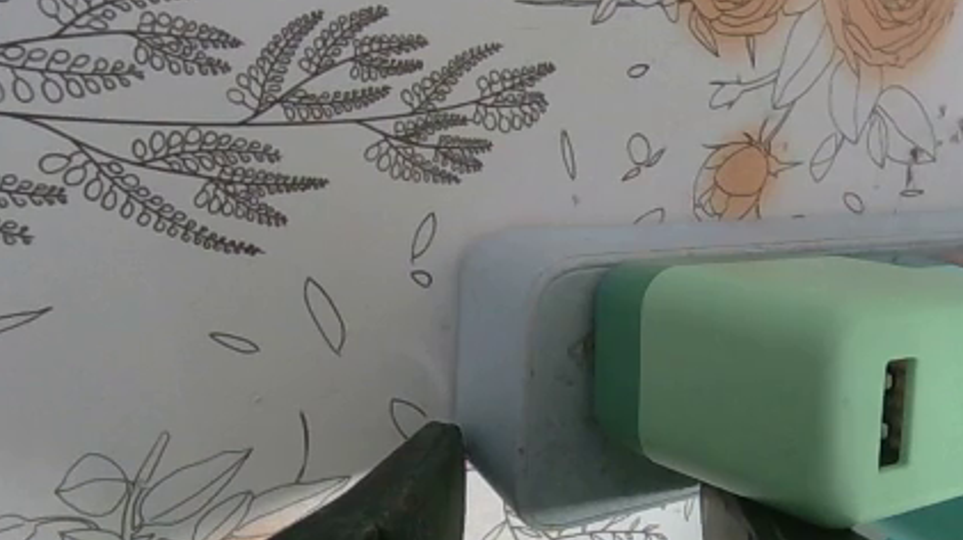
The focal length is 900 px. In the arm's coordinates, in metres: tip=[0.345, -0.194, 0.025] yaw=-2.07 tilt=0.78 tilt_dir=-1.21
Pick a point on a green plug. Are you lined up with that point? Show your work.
Green plug: pixel (808, 378)
Spot straight below the gripper: (577, 446)
Error right in the image ≈ -0.005 m (measured parallel to the ground, though from here the point appears right of the landing spot)
Error up in the image ≈ 0.029 m
Image right, in the arm's axes = (cos(yaw), sin(yaw)) = (cos(-2.07), sin(-2.07)) = (-0.479, -0.878)
Image up, in the arm's axes = (-sin(yaw), cos(yaw)) = (0.878, -0.479)
Move = error right × image right + error up × image up = -0.005 × (-0.479, -0.878) + 0.029 × (0.878, -0.479) = (0.028, -0.010) m
Target = tip + move = (0.345, -0.194) + (0.028, -0.010) = (0.373, -0.204) m
Length of the move = √(0.028² + (-0.010)²) = 0.030 m
Lined up (within 0.02 m)? 0.030 ≥ 0.02, so no
